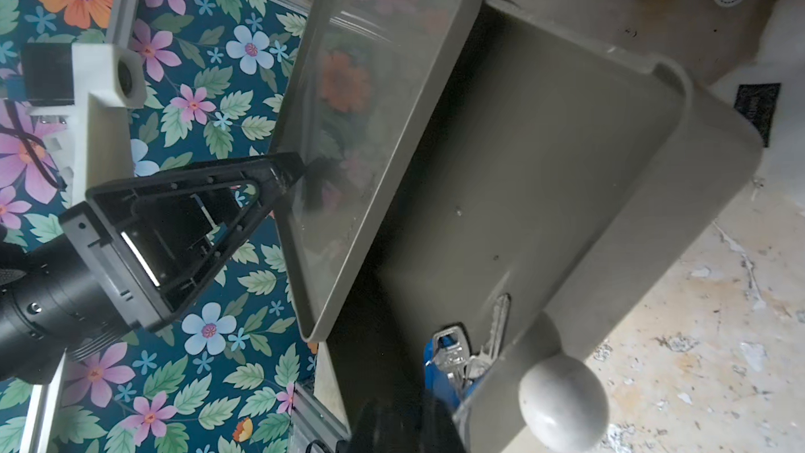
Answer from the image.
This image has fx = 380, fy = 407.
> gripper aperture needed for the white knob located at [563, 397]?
Roughly 1.0 inches.
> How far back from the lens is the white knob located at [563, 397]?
Roughly 4.8 inches from the viewpoint.
